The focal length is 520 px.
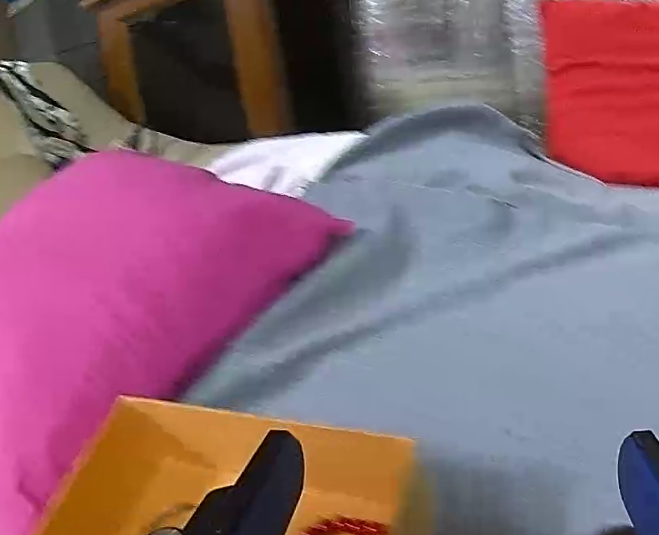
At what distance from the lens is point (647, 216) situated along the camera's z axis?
48.1 cm

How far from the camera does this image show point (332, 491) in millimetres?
271

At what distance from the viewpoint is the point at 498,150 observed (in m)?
0.606

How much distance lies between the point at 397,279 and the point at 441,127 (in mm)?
248

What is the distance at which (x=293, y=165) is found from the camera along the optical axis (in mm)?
650

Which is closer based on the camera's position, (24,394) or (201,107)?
(24,394)

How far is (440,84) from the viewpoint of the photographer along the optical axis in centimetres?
95.7

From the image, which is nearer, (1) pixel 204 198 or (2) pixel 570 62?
(1) pixel 204 198

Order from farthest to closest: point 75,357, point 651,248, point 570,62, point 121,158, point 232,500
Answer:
1. point 570,62
2. point 121,158
3. point 651,248
4. point 75,357
5. point 232,500

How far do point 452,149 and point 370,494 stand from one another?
451 mm

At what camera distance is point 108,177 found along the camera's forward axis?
0.480 meters

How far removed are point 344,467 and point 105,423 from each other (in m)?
0.154

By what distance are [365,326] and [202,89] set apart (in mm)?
717

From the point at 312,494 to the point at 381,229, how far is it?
294 mm

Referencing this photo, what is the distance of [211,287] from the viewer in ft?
1.291

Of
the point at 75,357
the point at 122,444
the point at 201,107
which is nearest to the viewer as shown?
the point at 122,444

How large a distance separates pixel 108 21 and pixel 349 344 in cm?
92.6

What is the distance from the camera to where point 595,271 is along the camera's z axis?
16.29 inches

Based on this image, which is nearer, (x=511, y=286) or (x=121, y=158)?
(x=511, y=286)

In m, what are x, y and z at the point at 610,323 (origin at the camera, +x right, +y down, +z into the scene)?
(0.212, 0.042, 0.346)

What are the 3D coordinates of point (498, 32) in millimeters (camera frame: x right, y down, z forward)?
(292, -448, 851)

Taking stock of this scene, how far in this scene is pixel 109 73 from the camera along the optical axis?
989 mm

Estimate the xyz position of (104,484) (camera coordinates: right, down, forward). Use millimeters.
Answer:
(-148, 128, 278)
